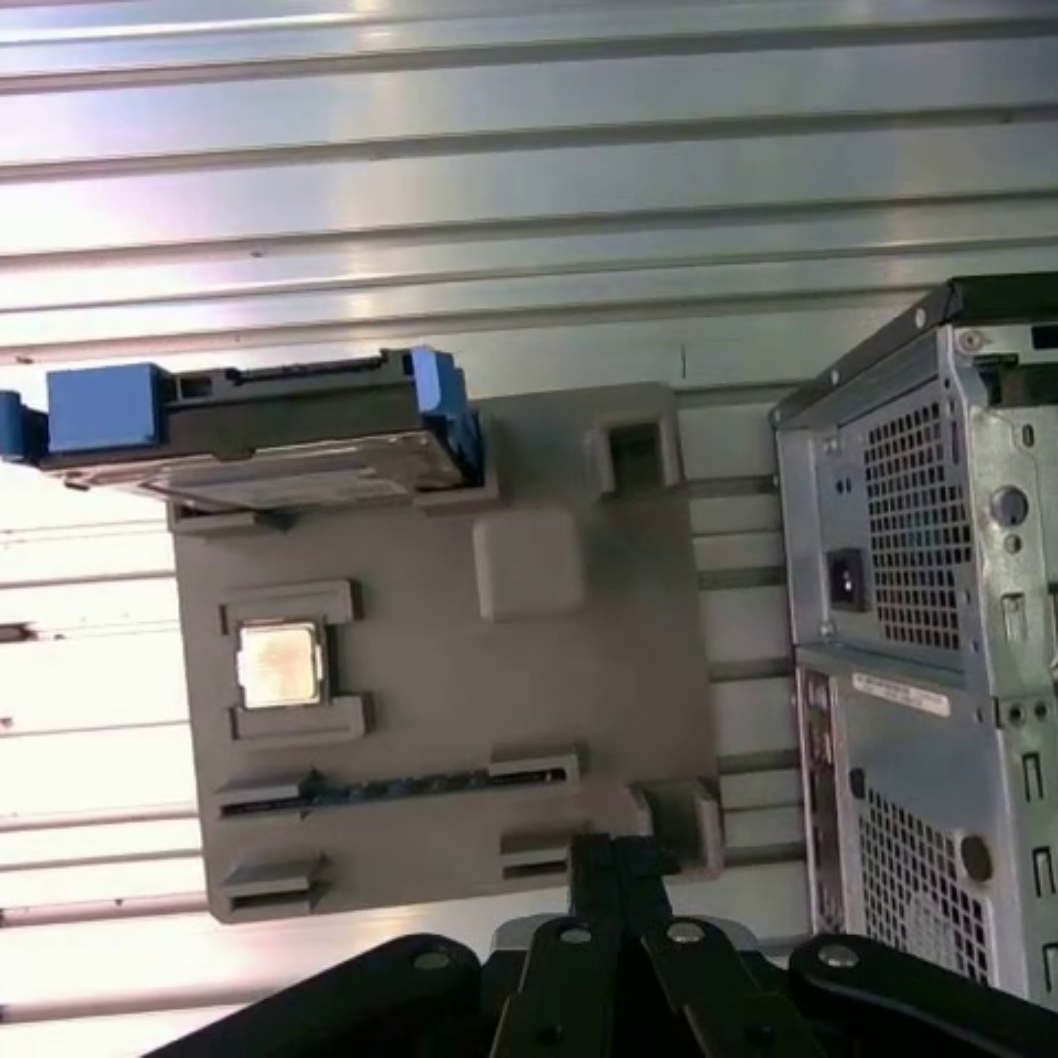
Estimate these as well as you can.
**Distance from camera: which is greater, the small square silver processor chip seen at 276,664 or the disk seen at 234,430?**
Out of the small square silver processor chip seen at 276,664 and the disk seen at 234,430, the one further from the camera is the small square silver processor chip.

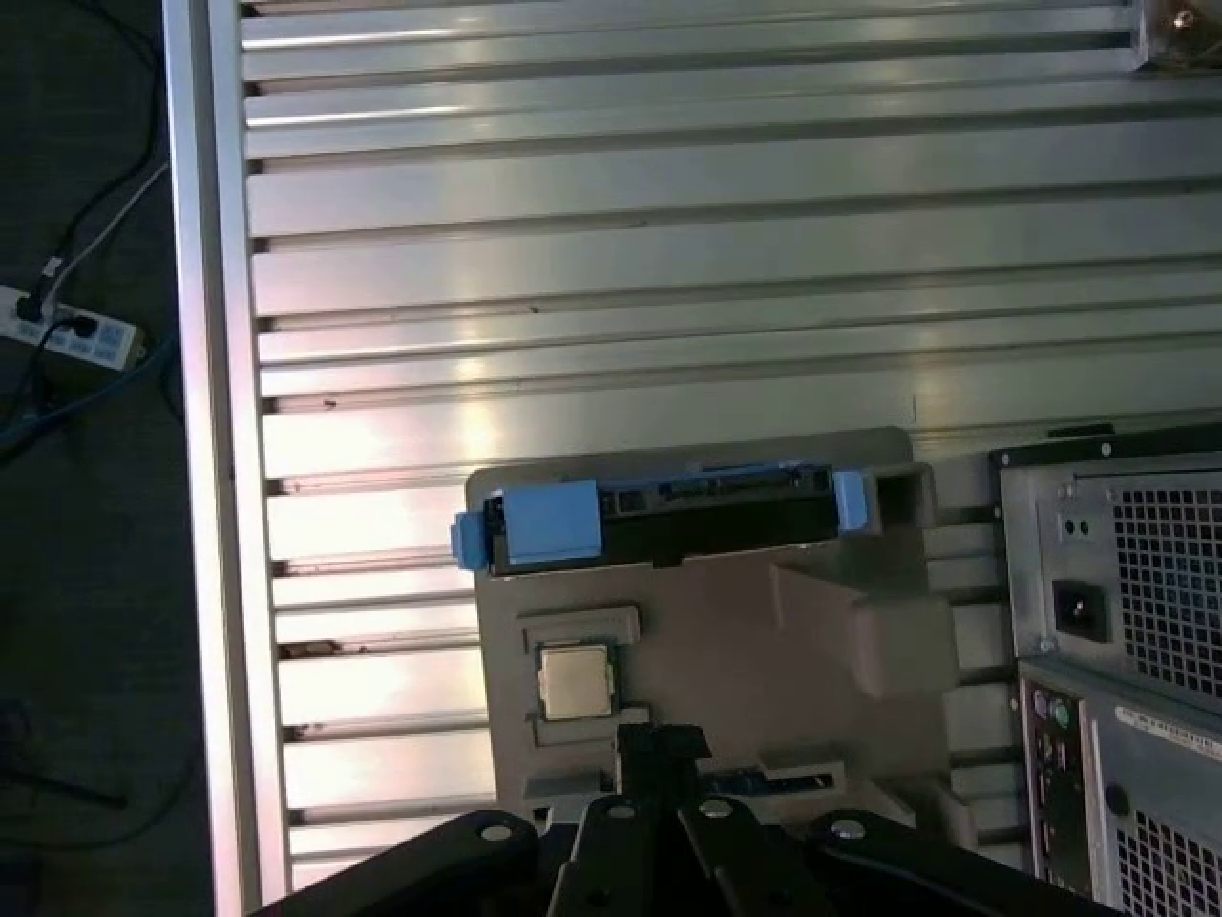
**Distance from camera: which is greater, the small processor chip seen at 575,677 or the power strip seen at 71,341?**
Out of the small processor chip seen at 575,677 and the power strip seen at 71,341, the one further from the camera is the power strip.

